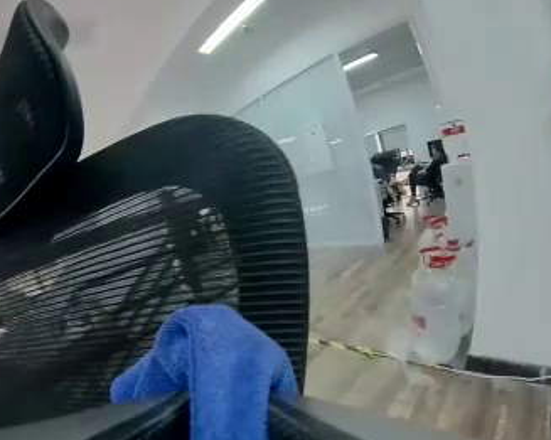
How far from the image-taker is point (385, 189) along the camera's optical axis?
13.620 ft

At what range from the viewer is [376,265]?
258.8 centimetres

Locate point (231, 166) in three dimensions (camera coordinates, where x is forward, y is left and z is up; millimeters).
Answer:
(127, 21, 27)

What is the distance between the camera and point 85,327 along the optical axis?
5.17 inches

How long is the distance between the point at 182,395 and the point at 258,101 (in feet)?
13.945

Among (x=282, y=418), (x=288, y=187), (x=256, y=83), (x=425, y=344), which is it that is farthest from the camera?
(x=256, y=83)

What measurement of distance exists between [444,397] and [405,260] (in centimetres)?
179.1

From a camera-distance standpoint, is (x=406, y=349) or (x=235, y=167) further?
(x=406, y=349)

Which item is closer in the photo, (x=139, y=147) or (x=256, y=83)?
(x=139, y=147)

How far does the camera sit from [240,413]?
0.069 meters

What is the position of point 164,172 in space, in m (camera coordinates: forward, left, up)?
(0.135, 0.061, 0.028)

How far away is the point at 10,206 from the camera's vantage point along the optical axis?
0.122m

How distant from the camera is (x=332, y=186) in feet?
11.534

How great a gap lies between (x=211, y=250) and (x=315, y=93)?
361.5cm

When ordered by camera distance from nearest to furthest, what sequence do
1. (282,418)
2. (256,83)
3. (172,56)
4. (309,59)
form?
(282,418), (172,56), (309,59), (256,83)

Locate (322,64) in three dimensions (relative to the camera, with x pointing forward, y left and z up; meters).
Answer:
(3.119, -0.641, 1.956)

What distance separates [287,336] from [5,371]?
0.250 m

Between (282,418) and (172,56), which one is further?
(172,56)

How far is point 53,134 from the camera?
105 millimetres

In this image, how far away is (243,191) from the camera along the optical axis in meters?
0.125

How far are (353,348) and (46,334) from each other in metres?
1.551

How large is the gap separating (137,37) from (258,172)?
2.751m

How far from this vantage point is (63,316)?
0.132 meters
